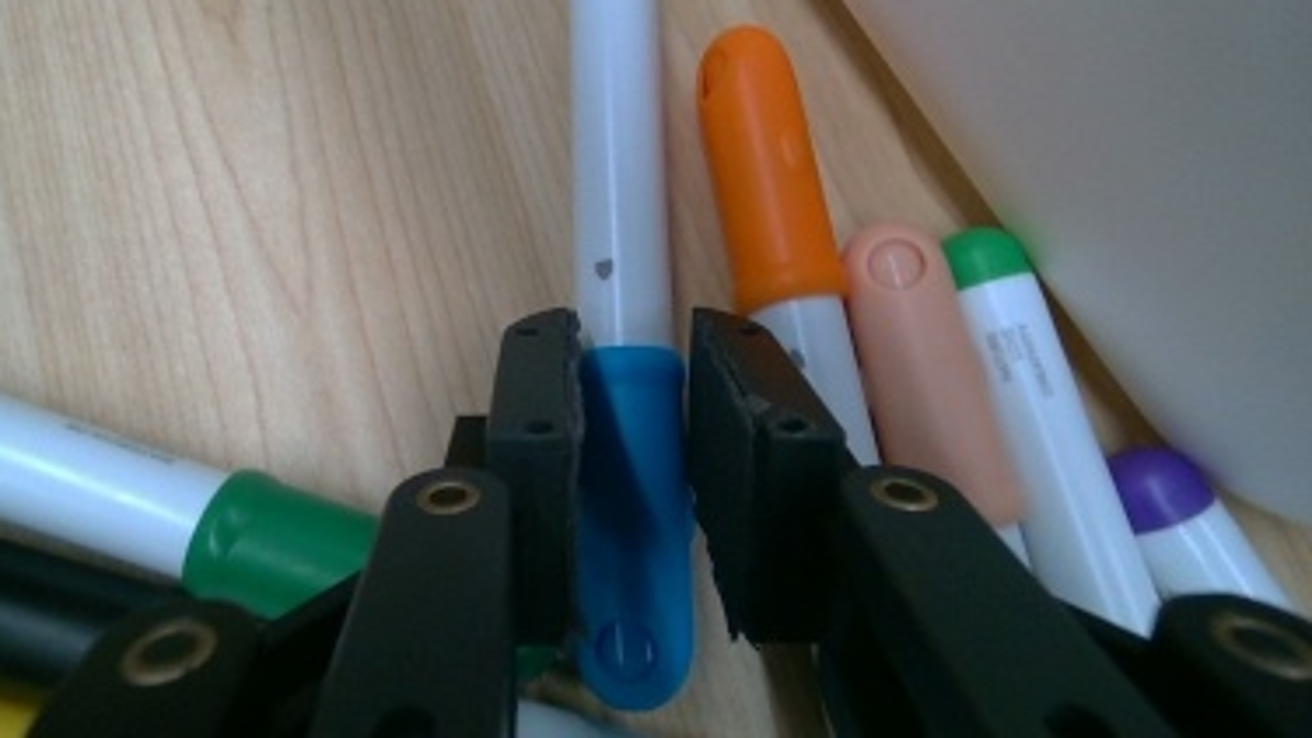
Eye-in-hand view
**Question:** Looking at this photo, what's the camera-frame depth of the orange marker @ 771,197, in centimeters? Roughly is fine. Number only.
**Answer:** 11

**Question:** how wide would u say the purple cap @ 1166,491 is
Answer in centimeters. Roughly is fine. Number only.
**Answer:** 1

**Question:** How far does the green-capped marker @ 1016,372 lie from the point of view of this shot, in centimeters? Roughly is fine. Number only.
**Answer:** 11

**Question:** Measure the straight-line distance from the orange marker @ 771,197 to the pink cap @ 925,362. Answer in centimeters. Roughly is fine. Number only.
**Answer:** 3

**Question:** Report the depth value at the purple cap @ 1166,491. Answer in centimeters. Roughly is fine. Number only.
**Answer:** 11

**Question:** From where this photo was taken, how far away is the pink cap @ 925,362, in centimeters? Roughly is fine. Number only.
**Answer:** 11

